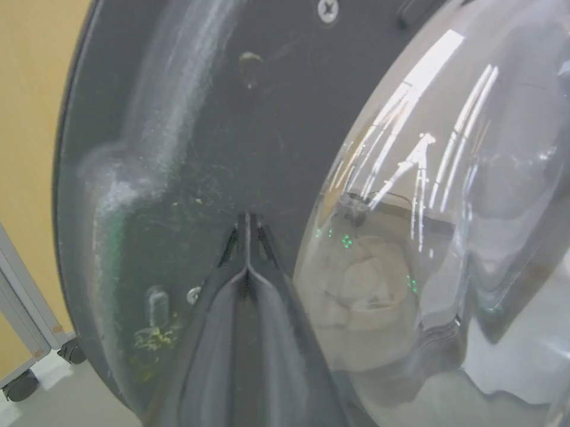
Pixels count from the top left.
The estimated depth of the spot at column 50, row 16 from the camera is 43.4cm.
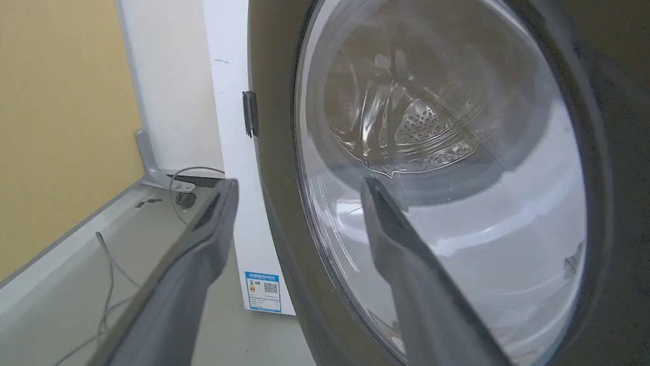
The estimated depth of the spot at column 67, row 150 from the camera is 76.2cm.
